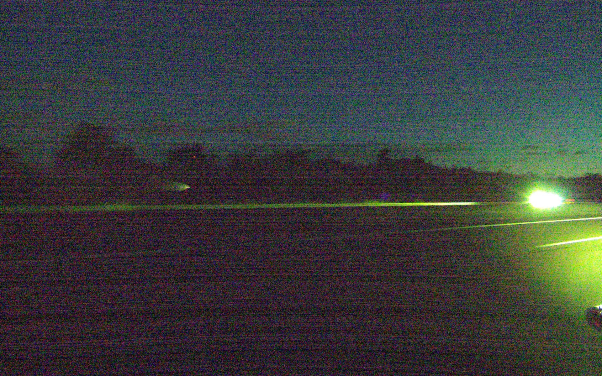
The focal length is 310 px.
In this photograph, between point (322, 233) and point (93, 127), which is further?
point (93, 127)

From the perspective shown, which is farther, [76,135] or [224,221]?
[76,135]

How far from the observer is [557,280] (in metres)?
5.36

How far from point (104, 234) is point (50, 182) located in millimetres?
22804

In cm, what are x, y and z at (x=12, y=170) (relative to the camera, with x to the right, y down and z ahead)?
(-2211, -141, 2346)

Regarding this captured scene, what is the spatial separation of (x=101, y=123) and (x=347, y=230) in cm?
7507

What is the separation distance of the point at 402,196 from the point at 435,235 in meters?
36.1

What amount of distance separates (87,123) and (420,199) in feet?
239

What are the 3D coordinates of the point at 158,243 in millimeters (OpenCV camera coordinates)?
(-3738, 1333, 7968)

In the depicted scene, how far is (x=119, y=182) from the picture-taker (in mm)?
25764

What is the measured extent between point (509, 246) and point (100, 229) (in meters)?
11.3

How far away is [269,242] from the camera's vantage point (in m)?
8.29

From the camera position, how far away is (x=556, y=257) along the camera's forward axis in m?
7.17

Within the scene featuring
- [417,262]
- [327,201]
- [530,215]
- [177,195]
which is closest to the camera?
[417,262]

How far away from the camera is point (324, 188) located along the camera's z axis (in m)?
39.4

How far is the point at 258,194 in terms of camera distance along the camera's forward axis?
113 feet

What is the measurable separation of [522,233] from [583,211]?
19403mm

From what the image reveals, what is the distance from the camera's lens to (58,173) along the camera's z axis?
2889 centimetres

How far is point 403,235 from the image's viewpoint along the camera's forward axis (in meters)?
10.1

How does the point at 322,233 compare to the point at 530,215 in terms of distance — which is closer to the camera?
the point at 322,233

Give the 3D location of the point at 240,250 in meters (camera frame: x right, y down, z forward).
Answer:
(-1.51, 1.39, 7.39)

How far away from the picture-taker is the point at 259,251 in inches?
284

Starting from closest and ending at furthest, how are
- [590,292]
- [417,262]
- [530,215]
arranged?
[590,292] < [417,262] < [530,215]
